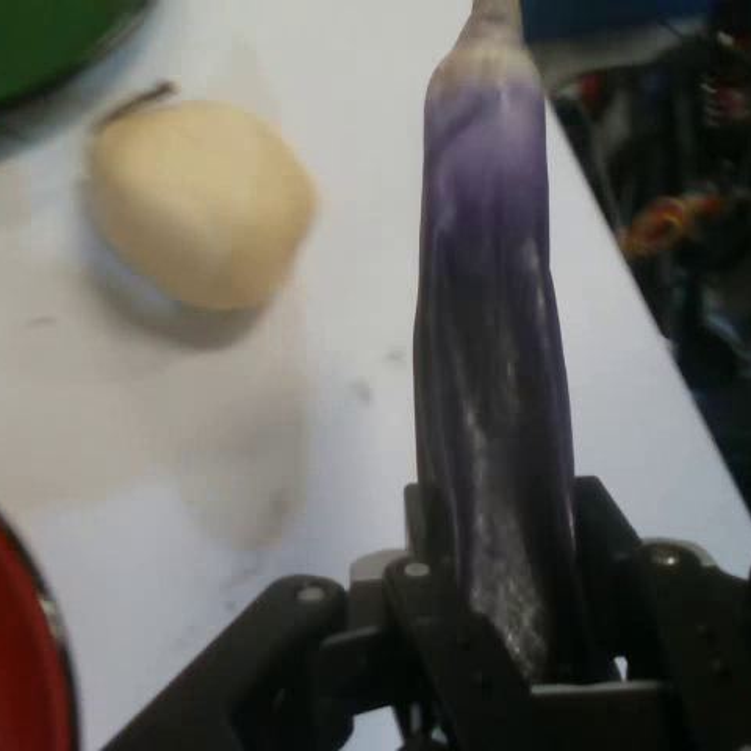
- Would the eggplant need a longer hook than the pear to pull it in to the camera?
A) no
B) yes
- A) no
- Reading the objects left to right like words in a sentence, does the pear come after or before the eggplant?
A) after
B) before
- B) before
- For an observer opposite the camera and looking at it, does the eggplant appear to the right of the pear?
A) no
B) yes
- A) no
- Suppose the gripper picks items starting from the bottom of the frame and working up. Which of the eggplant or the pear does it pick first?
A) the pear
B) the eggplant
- B) the eggplant
